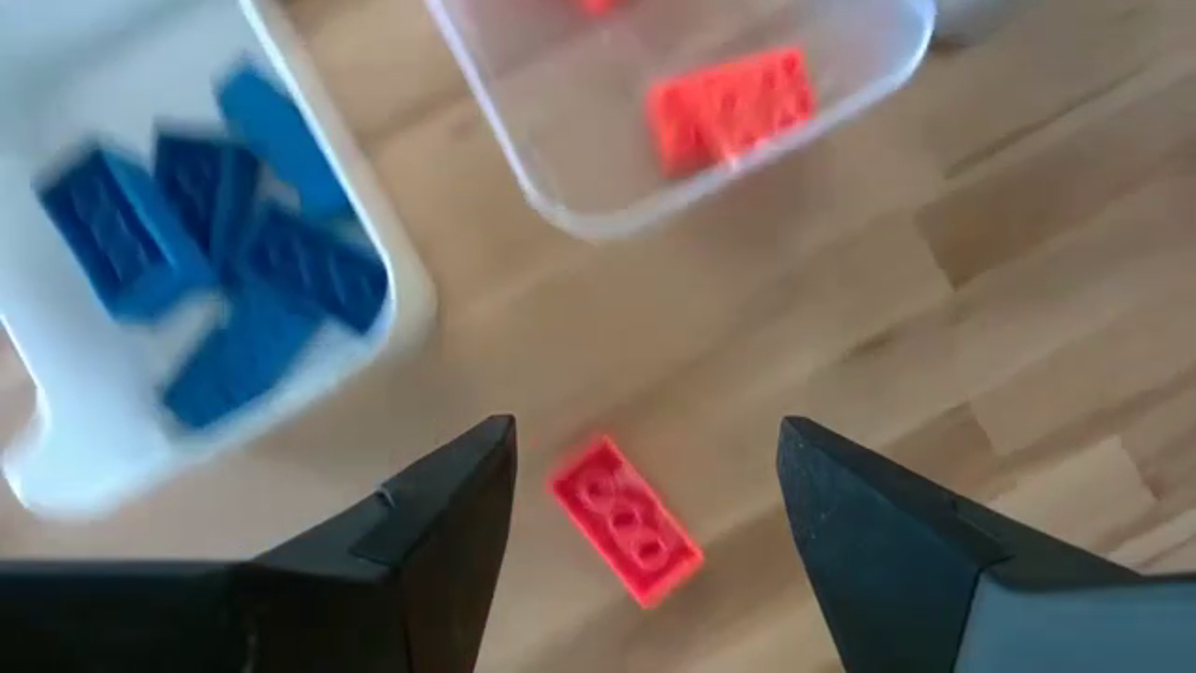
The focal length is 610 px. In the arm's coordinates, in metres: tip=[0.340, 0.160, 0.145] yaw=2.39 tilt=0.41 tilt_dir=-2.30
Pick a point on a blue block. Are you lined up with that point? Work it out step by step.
Blue block: at (122, 230)
Spot straight below the gripper: (631, 408)
Gap right in the picture: about -0.187 m
Gap up in the picture: about 0.066 m
Picture right, in the arm's axes = (cos(yaw), sin(yaw)) = (cos(2.39), sin(2.39)) = (-0.731, 0.683)
Picture up, in the arm's axes = (-sin(yaw), cos(yaw)) = (-0.683, -0.731)
Move = gap right * picture right + gap up * picture up = -0.187 * (-0.731, 0.683) + 0.066 * (-0.683, -0.731) = (0.092, -0.176) m
Target = tip + move = (0.340, 0.160) + (0.092, -0.176) = (0.432, -0.016) m
Distance to move = sqrt(0.092^2 + (-0.176)^2) = 0.199 m
Lined up (within 0.02 m)? 0.199 >= 0.02, so no
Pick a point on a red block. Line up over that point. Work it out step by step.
Red block: at (604, 494)
Spot straight below the gripper: (631, 408)
Gap right in the picture: about -0.012 m
Gap up in the picture: about -0.034 m
Picture right, in the arm's axes = (cos(yaw), sin(yaw)) = (cos(2.39), sin(2.39)) = (-0.731, 0.683)
Picture up, in the arm's axes = (-sin(yaw), cos(yaw)) = (-0.683, -0.731)
Move = gap right * picture right + gap up * picture up = -0.012 * (-0.731, 0.683) + (-0.034) * (-0.683, -0.731) = (0.032, 0.017) m
Target = tip + move = (0.340, 0.160) + (0.032, 0.017) = (0.372, 0.177) m
Distance to move = sqrt(0.032^2 + 0.017^2) = 0.036 m
Lined up before moving (within 0.02 m)? 0.036 >= 0.02, so no
